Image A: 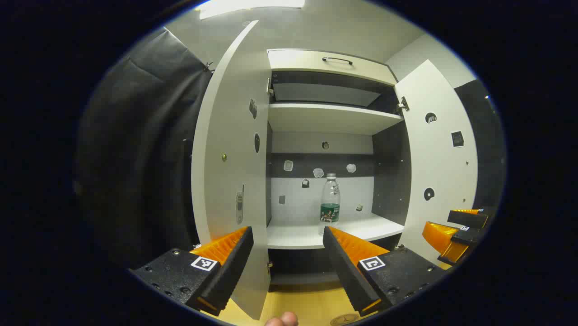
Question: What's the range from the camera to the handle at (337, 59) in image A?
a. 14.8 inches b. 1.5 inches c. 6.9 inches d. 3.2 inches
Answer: a

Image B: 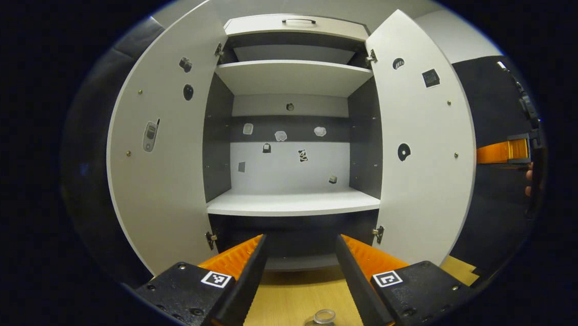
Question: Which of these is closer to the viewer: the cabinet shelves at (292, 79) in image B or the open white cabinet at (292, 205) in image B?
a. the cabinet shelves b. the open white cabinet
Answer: b

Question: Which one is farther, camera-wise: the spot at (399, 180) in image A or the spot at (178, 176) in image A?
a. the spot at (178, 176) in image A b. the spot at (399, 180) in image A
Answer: a

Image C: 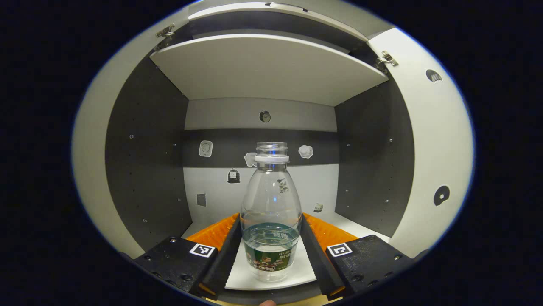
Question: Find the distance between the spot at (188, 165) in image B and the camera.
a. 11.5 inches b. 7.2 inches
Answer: a

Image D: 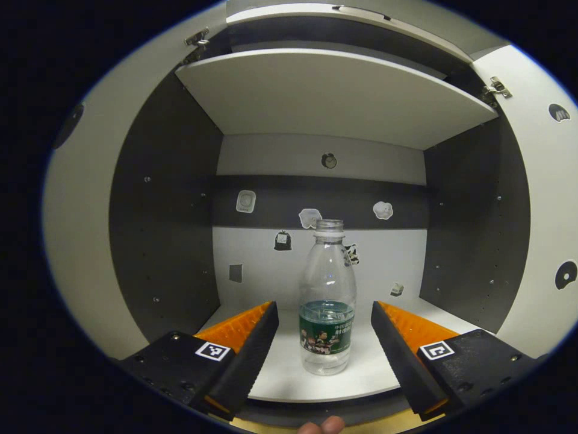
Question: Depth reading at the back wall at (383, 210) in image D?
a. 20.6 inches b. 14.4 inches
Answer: b

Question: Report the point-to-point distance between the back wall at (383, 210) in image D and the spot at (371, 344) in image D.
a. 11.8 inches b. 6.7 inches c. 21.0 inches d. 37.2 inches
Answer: a

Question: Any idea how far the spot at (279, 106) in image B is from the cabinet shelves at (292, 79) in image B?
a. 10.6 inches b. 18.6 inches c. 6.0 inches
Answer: c

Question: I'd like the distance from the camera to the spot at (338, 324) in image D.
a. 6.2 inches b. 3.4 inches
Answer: a

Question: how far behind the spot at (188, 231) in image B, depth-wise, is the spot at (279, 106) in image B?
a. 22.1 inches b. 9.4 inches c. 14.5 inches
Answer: c

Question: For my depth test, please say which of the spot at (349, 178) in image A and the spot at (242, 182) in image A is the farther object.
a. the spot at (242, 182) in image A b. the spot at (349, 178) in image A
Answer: b

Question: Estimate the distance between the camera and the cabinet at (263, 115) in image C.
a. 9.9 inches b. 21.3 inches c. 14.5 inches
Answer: c

